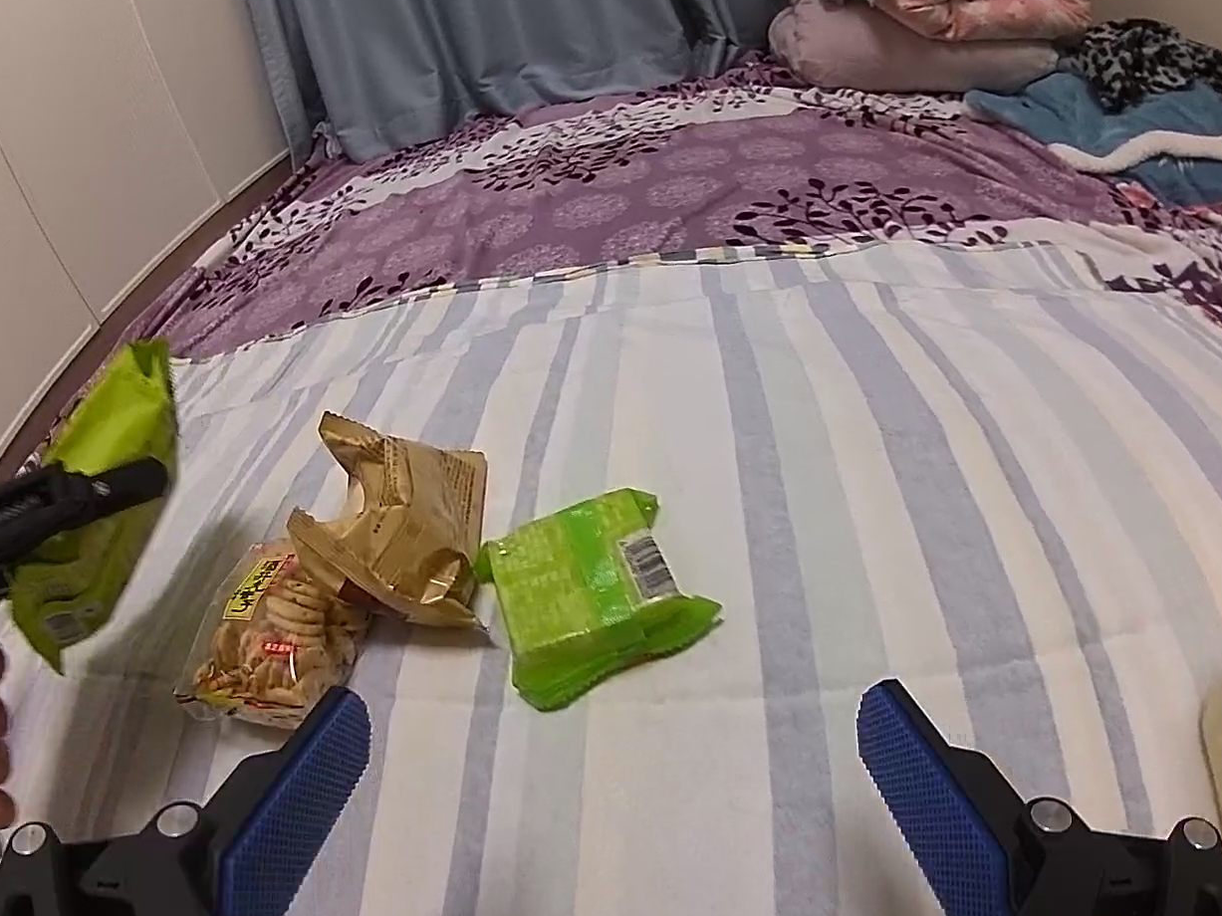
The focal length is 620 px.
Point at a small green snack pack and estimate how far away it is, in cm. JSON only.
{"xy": [591, 601], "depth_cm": 19.1}
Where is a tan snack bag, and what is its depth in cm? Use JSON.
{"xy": [402, 543], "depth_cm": 20.3}
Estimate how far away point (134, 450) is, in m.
0.196
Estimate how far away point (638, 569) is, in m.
0.196
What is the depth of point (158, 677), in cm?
23.7
